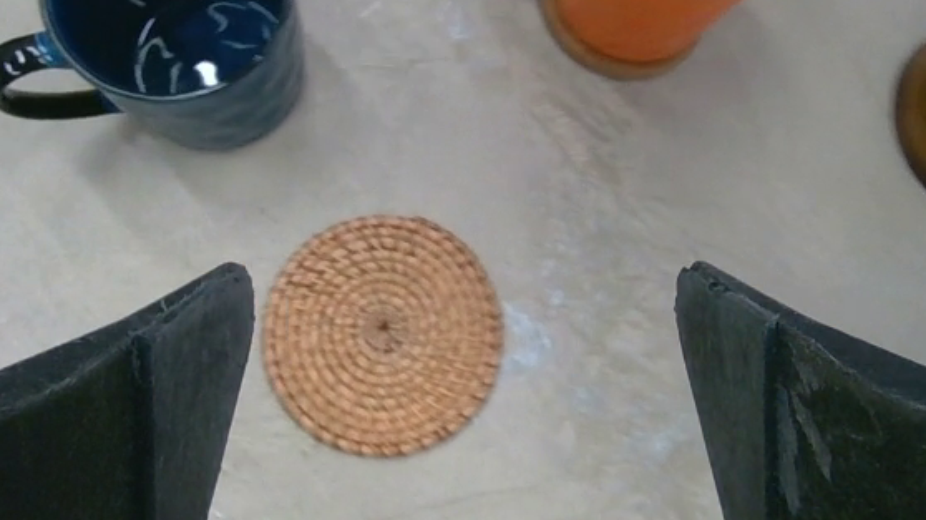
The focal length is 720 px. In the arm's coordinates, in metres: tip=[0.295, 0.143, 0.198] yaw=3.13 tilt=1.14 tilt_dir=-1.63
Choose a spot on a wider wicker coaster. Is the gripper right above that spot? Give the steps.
Wider wicker coaster: pixel (382, 324)
Spot straight below the gripper: (421, 333)
Gap right in the image ≈ -0.017 m
Gap up in the image ≈ 0.004 m
Image right, in the arm's axes = (cos(yaw), sin(yaw)) = (cos(3.13), sin(3.13)) = (-1.000, 0.012)
Image up, in the arm's axes = (-sin(yaw), cos(yaw)) = (-0.012, -1.000)
Move = gap right × image right + gap up × image up = -0.017 × (-1.000, 0.012) + 0.004 × (-0.012, -1.000) = (0.017, -0.004) m
Target = tip + move = (0.295, 0.143) + (0.017, -0.004) = (0.312, 0.139) m
Distance to move = √(0.017² + (-0.004)²) = 0.017 m
Lined up (within 0.02 m)? 0.017 < 0.02, so yes
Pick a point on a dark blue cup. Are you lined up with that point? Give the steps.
Dark blue cup: pixel (171, 25)
Spot straight below the gripper: (421, 333)
Gap right in the image ≈ -0.117 m
Gap up in the image ≈ 0.137 m
Image right, in the arm's axes = (cos(yaw), sin(yaw)) = (cos(3.13), sin(3.13)) = (-1.000, 0.012)
Image up, in the arm's axes = (-sin(yaw), cos(yaw)) = (-0.012, -1.000)
Move = gap right × image right + gap up × image up = -0.117 × (-1.000, 0.012) + 0.137 × (-0.012, -1.000) = (0.115, -0.138) m
Target = tip + move = (0.295, 0.143) + (0.115, -0.138) = (0.410, 0.005) m
Distance to move = √(0.115² + (-0.138)²) = 0.180 m
Lined up (within 0.02 m)? 0.180 ≥ 0.02, so no
